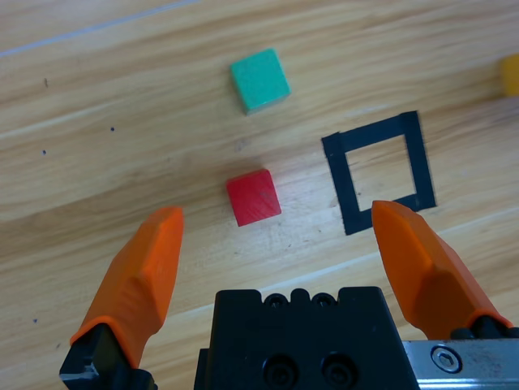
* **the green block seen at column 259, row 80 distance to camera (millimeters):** 264
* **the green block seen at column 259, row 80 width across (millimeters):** 42
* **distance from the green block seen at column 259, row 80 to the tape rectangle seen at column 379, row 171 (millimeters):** 152
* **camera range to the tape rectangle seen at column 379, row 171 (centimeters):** 32.3
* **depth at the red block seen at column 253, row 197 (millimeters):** 275
